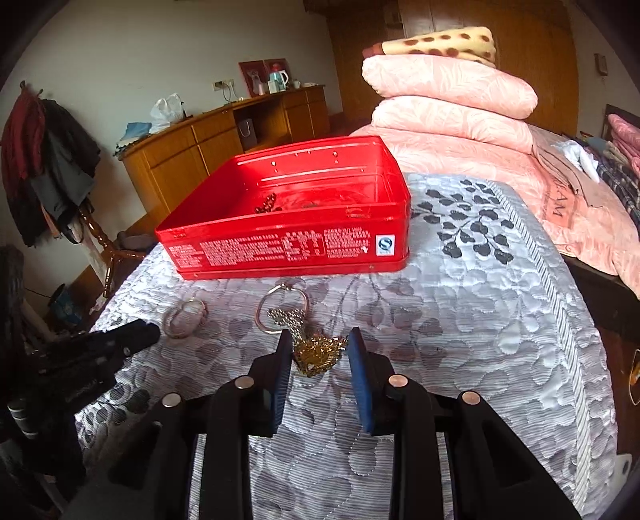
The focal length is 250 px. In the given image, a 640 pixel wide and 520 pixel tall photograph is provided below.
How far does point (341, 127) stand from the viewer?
301.7 cm

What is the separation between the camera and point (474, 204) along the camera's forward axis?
273 millimetres

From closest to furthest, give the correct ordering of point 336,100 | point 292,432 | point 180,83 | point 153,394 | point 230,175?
point 292,432
point 153,394
point 230,175
point 180,83
point 336,100

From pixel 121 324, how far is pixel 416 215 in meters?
0.372

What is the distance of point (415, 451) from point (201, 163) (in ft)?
5.859

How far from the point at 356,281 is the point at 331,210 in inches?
2.68

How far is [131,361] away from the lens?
0.176 metres

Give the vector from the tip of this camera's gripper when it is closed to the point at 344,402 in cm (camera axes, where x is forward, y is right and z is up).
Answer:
(0.8, 1.4, -4.4)

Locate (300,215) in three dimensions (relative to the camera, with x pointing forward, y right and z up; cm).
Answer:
(17.9, -1.5, 4.3)

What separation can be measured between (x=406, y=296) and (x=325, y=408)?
4.22 inches

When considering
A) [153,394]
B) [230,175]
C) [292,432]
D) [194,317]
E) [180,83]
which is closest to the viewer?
[292,432]

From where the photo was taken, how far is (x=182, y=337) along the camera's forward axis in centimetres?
19.2

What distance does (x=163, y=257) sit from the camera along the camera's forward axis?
0.977ft

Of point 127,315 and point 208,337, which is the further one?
point 127,315

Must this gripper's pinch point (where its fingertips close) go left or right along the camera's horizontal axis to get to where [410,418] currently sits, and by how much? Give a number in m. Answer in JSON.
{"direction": "right", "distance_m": 0.024}

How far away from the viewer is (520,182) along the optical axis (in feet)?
1.593

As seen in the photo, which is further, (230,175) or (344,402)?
(230,175)

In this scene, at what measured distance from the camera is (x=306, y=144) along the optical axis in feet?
1.129

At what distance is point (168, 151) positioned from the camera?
117.7 cm

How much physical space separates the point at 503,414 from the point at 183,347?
24.9cm

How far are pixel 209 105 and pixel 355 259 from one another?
2351 millimetres

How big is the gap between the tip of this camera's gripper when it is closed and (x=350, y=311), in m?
0.064

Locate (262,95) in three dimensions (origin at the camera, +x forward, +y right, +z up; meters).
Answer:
(1.628, -0.486, 1.480)

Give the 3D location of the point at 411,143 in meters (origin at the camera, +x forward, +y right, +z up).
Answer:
(0.672, 0.290, 0.414)

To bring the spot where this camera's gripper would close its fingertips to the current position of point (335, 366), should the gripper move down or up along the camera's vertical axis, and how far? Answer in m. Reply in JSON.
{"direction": "down", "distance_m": 0.026}

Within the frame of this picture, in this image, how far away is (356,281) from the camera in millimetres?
211

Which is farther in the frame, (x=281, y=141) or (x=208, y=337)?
(x=281, y=141)
